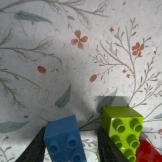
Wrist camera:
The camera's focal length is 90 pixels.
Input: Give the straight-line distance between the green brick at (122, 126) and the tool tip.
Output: 5.0 cm.
